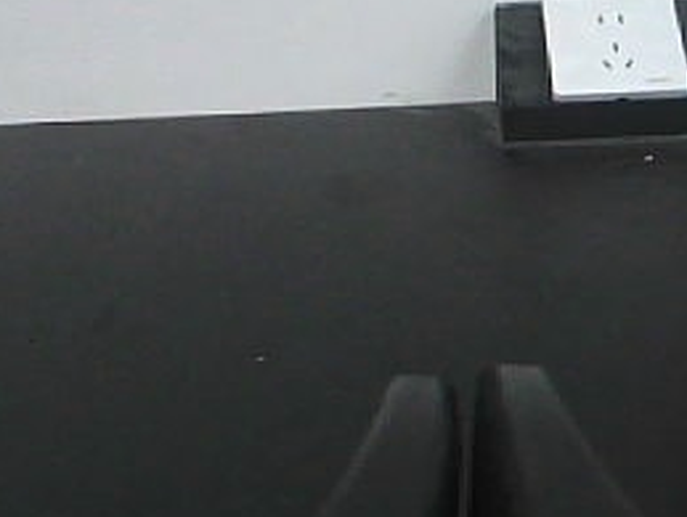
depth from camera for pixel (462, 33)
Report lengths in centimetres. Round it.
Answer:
86 centimetres.
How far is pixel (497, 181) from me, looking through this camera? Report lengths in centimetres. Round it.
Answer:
74 centimetres.
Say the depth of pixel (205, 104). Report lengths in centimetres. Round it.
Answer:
90 centimetres.
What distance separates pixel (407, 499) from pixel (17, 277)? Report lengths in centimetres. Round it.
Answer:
60 centimetres.
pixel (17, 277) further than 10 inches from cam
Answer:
Yes.
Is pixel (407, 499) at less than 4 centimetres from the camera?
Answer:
No.
